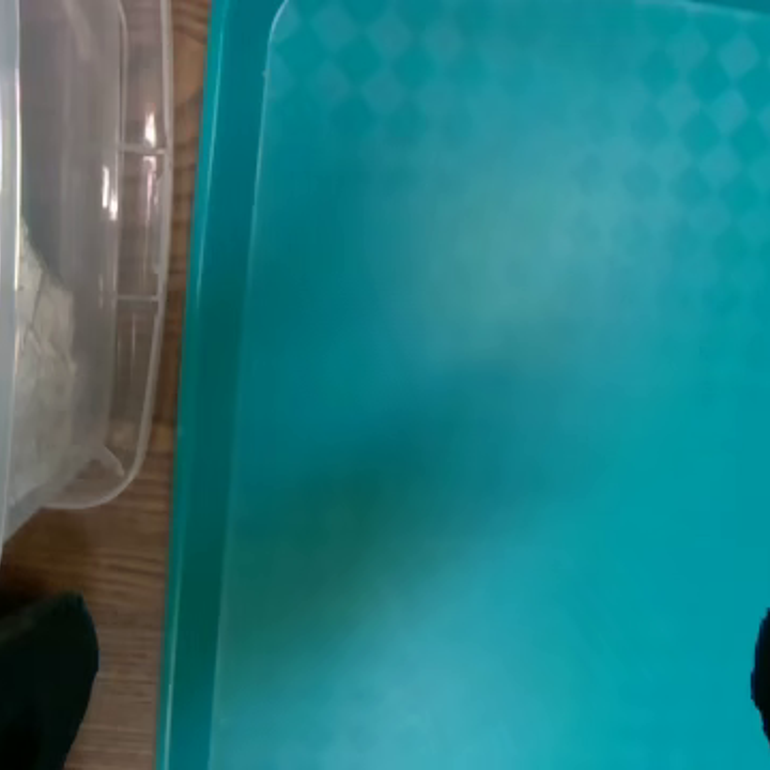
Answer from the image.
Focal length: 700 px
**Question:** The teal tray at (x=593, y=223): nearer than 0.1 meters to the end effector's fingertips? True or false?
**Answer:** false

